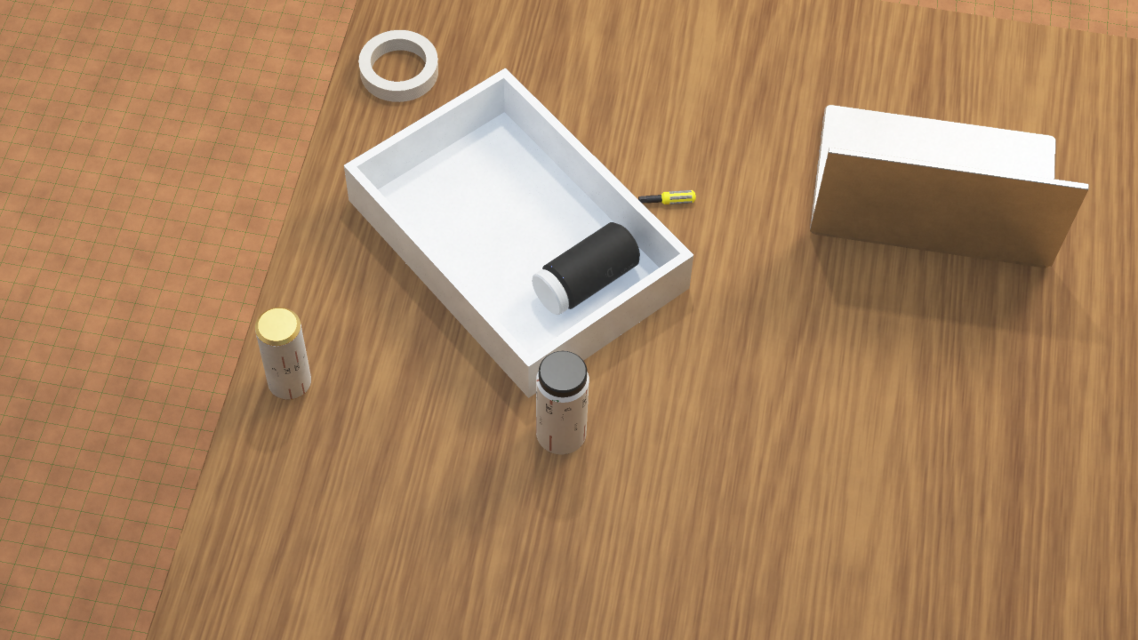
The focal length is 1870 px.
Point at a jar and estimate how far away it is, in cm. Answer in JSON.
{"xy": [586, 268], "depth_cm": 231.9}
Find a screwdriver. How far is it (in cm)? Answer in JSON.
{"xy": [670, 197], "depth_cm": 243.8}
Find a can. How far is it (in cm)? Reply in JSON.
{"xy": [283, 353], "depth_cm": 219.0}
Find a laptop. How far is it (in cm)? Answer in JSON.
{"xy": [941, 191], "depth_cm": 228.6}
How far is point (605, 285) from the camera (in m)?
2.350
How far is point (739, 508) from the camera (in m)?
2.217
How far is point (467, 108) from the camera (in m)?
2.458
